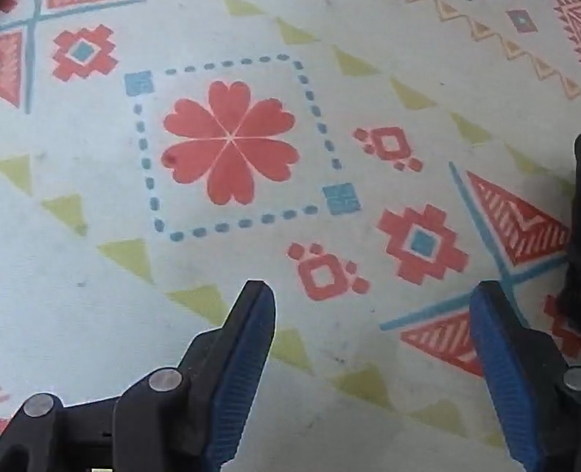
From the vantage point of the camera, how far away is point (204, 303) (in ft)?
0.502

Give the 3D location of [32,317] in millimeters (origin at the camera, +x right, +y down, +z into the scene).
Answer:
(-93, 32, 142)

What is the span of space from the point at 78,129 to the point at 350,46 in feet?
0.419

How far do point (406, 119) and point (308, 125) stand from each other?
4.4 cm

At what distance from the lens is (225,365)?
8.9cm

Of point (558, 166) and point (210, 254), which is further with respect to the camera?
point (558, 166)

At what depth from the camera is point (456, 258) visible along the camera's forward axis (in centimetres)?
17.0

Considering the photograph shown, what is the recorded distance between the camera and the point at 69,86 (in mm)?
171

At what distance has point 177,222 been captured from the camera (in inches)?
6.32

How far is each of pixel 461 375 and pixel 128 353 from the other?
0.118 metres

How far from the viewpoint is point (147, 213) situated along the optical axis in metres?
0.160

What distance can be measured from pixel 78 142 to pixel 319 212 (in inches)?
3.93

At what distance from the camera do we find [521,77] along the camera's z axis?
0.681 feet

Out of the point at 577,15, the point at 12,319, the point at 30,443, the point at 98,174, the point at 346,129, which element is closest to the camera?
the point at 30,443

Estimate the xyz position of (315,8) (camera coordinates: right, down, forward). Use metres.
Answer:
(0.009, -0.110, 0.202)

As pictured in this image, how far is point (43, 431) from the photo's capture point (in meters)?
0.070

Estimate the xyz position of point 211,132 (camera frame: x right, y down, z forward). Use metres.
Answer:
(-0.032, -0.040, 0.173)

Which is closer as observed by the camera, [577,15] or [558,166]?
[558,166]

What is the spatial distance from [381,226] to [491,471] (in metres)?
0.106

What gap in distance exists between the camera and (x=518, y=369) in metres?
0.079

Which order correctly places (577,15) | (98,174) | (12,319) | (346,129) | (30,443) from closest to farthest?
(30,443) < (12,319) < (98,174) < (346,129) < (577,15)

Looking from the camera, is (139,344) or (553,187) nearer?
(139,344)

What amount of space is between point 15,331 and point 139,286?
0.052 meters
